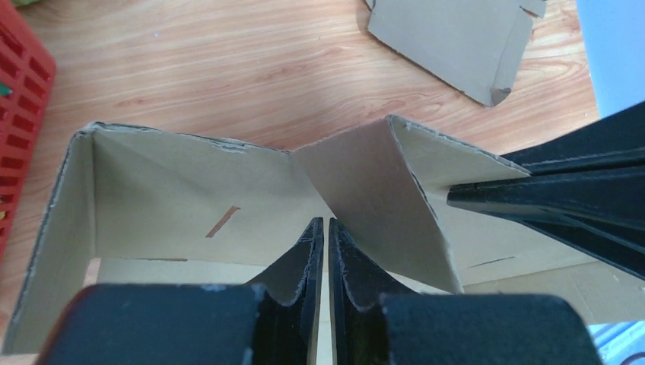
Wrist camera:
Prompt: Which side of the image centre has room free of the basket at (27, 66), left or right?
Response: right

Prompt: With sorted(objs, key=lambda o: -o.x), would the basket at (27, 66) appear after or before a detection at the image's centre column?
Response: after

